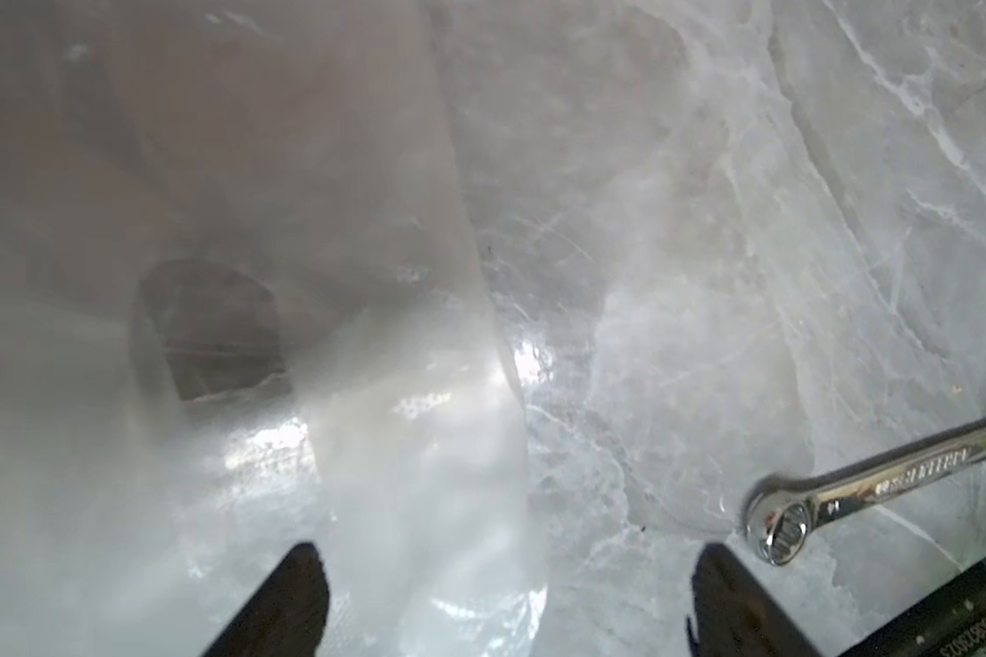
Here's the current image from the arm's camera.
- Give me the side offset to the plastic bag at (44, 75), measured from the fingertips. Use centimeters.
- Maybe 8.4 centimeters to the left.
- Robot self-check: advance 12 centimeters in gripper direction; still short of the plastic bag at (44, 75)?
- No.
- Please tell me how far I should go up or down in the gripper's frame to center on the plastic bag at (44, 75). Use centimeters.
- Move the gripper 6.4 centimeters up.
